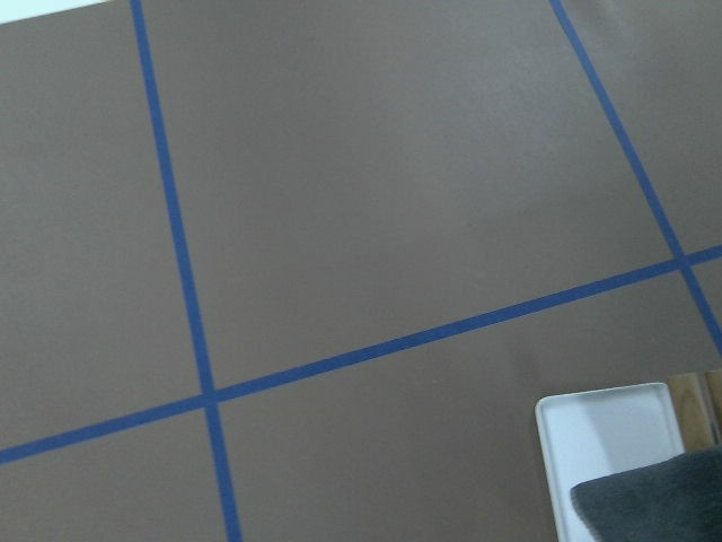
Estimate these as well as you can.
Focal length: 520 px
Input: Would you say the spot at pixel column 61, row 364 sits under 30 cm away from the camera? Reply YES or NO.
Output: NO
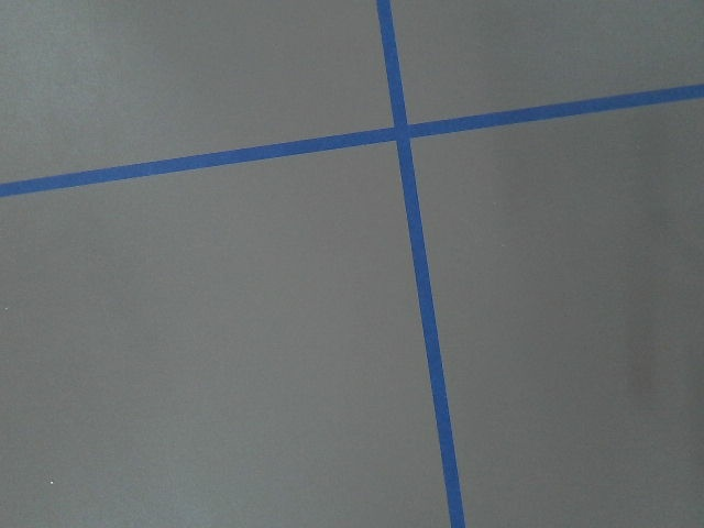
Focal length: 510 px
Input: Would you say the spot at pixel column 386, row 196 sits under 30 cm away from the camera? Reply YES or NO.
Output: NO
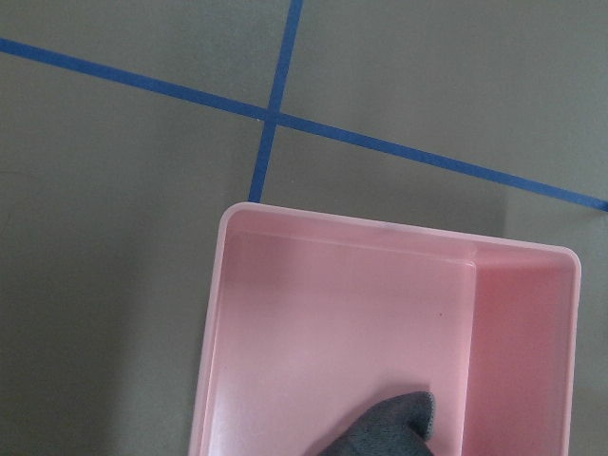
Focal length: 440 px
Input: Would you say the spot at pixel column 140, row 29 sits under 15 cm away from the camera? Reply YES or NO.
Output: NO
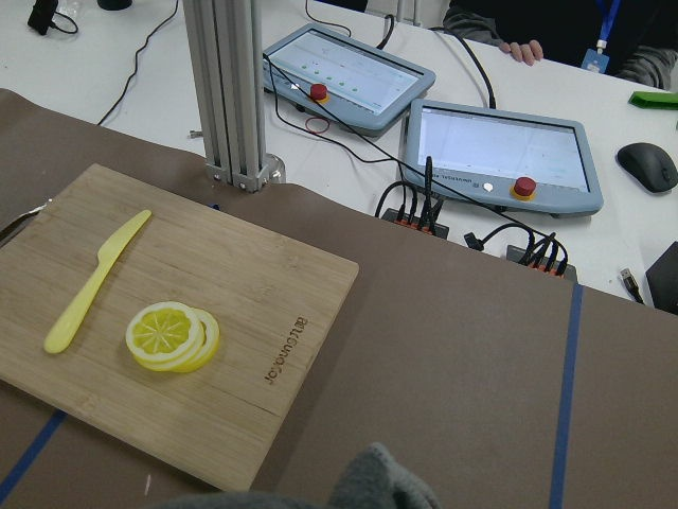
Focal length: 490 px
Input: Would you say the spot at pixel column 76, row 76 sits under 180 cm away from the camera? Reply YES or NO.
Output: YES
